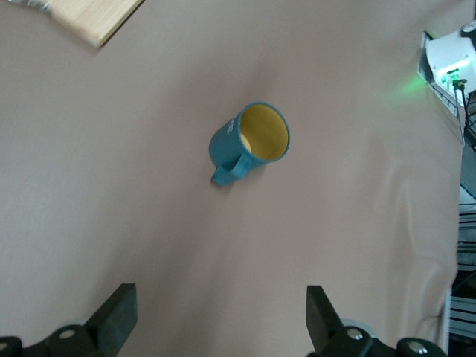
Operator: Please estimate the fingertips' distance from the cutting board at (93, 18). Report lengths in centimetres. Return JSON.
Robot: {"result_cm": 38.4}
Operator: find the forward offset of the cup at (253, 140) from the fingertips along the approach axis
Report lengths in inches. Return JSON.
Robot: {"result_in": 11.2}
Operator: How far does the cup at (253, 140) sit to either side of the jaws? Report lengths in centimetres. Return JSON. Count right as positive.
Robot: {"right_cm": 3.0}
